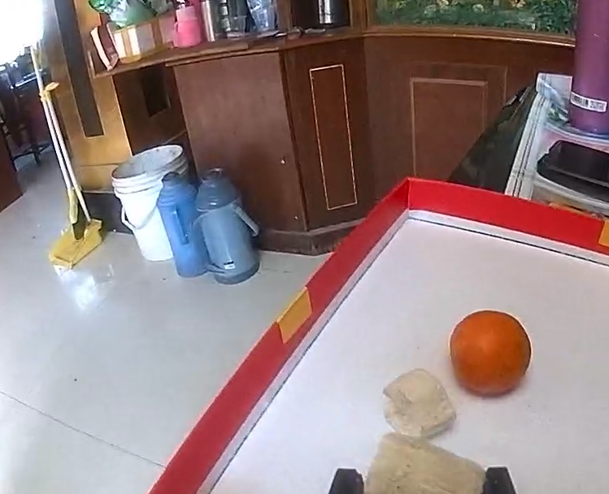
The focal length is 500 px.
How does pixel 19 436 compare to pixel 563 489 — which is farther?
pixel 19 436

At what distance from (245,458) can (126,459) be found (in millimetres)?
1152

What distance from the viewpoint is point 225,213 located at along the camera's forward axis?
157.2 centimetres

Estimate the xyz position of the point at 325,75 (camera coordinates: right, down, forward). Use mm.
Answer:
(42, -516, 1447)

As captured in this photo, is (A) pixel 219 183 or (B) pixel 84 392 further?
(A) pixel 219 183

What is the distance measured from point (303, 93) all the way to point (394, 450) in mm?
1448

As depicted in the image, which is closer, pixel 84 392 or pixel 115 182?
pixel 84 392

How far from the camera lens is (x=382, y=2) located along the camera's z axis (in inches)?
54.74

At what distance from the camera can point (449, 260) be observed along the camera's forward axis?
0.893 feet

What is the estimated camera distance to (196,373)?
4.463 ft

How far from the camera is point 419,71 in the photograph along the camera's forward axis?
1373 millimetres

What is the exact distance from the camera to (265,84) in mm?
1454

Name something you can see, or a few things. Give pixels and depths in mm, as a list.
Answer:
- orange (489, 352): 174 mm
- red-rimmed white tray (297, 315): 217 mm

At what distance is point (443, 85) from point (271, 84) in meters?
0.497

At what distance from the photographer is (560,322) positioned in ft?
0.720

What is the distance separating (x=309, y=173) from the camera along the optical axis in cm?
159.6

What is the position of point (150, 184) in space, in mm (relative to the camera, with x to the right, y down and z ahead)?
(-553, -238, 1721)

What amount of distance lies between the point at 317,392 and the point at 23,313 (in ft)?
6.744
